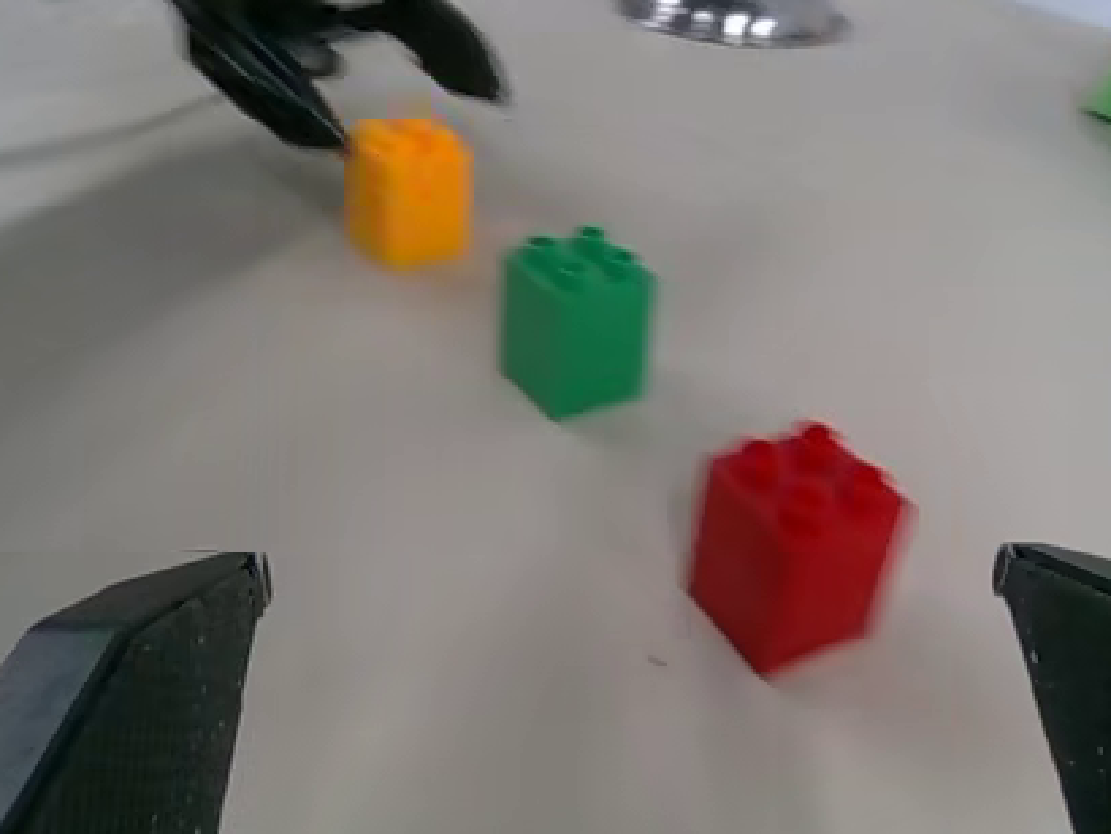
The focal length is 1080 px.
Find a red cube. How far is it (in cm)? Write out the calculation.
Pixel: (800, 523)
Endpoints: (751, 662), (828, 428)
Apparent size = √((828 − 751)² + (662 − 428)²) = 246 px
Physical size ≈ 5.3 cm
Depth = focal length × physical size / apparent size = 1080 × 5.3 / 246 = 23.3 cm
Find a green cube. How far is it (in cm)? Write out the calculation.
Pixel: (578, 293)
Endpoints: (567, 419), (584, 228)
Apparent size = √((584 − 567)² + (419 − 228)²) = 192 px
Physical size ≈ 5.4 cm
Depth = focal length × physical size / apparent size = 1080 × 5.4 / 192 = 30.4 cm
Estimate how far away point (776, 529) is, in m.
0.217
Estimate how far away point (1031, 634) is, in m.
0.098
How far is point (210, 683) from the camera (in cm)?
8.9
